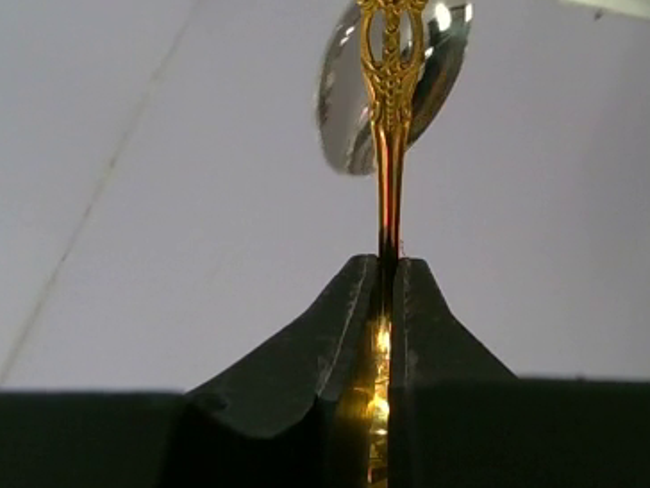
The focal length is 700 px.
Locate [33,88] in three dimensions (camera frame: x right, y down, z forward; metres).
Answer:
(-0.136, -0.074, 0.341)

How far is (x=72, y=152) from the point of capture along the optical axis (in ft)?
1.22

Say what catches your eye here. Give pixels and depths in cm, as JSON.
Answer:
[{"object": "silver spoon", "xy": [343, 111], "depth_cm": 18.1}]

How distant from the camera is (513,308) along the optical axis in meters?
0.27

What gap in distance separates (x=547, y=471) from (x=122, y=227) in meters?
0.36

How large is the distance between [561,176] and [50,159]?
250 millimetres

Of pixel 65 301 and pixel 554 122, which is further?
pixel 65 301

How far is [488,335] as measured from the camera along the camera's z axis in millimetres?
272

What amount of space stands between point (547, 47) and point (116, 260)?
0.772 feet

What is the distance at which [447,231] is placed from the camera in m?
0.29

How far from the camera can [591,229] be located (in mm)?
261

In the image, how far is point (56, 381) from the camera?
369 mm

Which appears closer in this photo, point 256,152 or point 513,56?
point 513,56

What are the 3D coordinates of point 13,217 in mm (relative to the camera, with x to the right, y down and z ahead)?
(-152, -14, 363)

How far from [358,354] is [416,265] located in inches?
1.79

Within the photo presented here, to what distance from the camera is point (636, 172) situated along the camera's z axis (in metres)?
0.26

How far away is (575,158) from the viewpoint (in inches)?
10.60

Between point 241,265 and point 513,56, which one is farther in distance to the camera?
point 241,265
